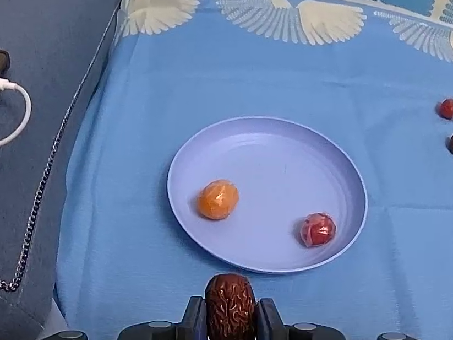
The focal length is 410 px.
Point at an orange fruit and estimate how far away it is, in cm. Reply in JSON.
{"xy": [218, 198], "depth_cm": 37.6}
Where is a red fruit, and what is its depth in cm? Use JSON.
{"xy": [317, 230], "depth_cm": 36.8}
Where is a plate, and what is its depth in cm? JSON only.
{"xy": [342, 165], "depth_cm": 42.8}
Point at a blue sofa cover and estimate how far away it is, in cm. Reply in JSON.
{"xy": [290, 71], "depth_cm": 55.9}
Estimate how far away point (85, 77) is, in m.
0.467
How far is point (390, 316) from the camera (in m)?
0.343
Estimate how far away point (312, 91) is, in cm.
53.5
